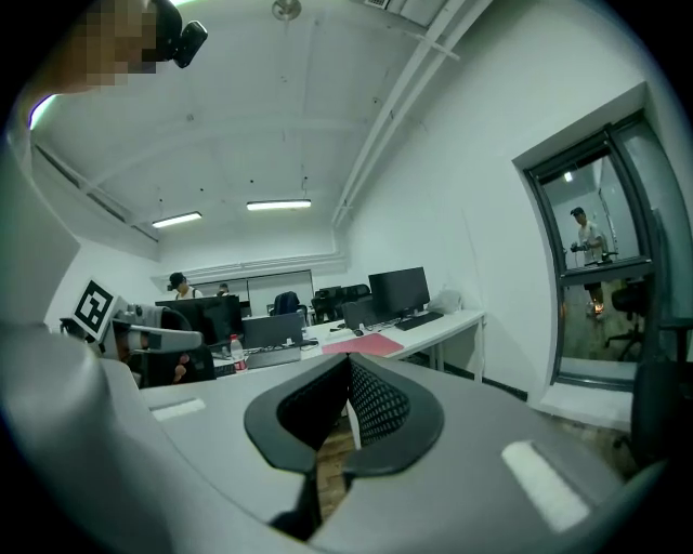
what is distance of point (x=245, y=266) to the camera
(in centimeters) Tell me briefly.

Maybe 354 centimeters.

Which is closer to where the photo was taken from, point (x=329, y=279) or point (x=275, y=249)? Answer in a sentence.

Point (x=275, y=249) is closer.

Estimate the real-world distance between point (x=217, y=215) and point (x=245, y=266). (in centimeters) Tell me briefly.

Roughly 145 centimeters.

How far into the scene is point (x=219, y=306), counting from the camera? (in centimeters) Tell me briefly.

Approximately 99 centimeters.

How far away does point (x=491, y=360) sit from the point where this was shot? (in centimeters) Tell me briefly.

Estimated at 104 centimeters.

need distance point (x=491, y=360) to point (x=443, y=284)
(in centimeters) Tell me briefly.

Somewhere around 85 centimeters.

What is the depth value of point (x=443, y=284)? (in centimeters) Answer in a sentence.

It's roughly 156 centimeters from the lens.

